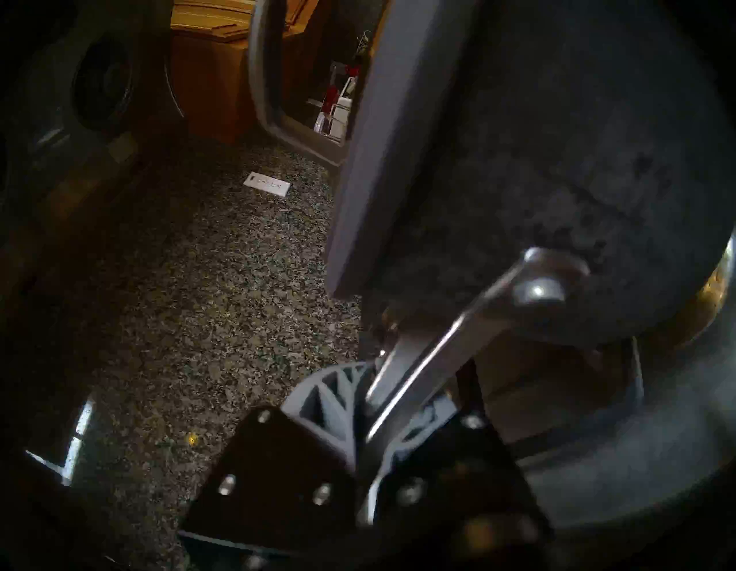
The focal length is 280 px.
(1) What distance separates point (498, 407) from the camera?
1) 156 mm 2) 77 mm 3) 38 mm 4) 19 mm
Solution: 1
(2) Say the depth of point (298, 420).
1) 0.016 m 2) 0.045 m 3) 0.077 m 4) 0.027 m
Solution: 3
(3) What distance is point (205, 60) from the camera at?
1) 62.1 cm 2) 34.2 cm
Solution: 1
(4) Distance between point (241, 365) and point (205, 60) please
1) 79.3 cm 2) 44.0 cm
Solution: 1
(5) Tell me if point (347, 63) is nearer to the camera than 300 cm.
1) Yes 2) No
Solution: 1
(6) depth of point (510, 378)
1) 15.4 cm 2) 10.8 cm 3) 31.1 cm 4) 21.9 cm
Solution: 1
